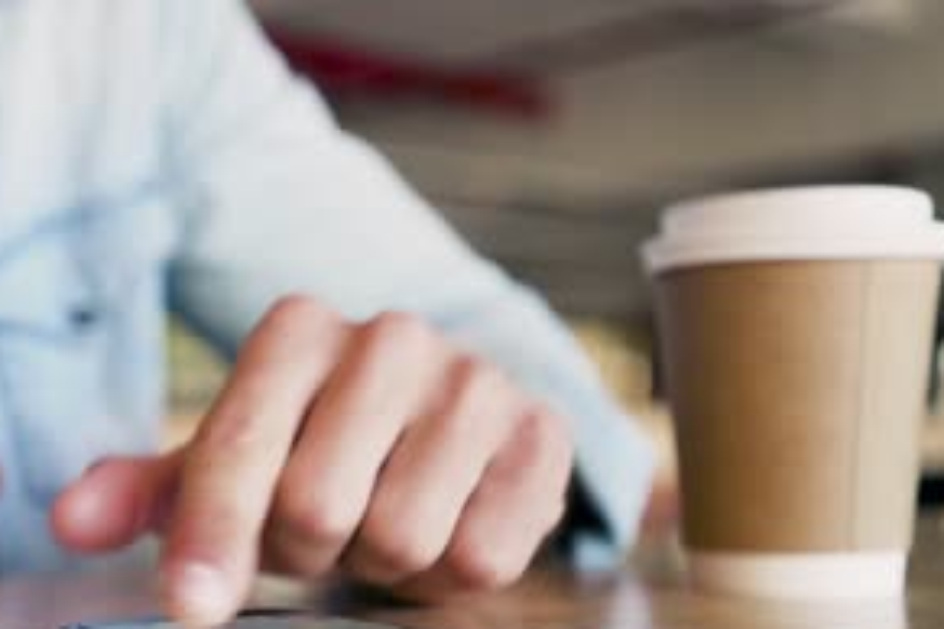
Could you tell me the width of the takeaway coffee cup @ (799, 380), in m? About 0.07m.
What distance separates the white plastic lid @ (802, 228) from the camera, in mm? About 685mm.
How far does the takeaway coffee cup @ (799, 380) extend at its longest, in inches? About 5in.
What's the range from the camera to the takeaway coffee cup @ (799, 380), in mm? About 695mm.
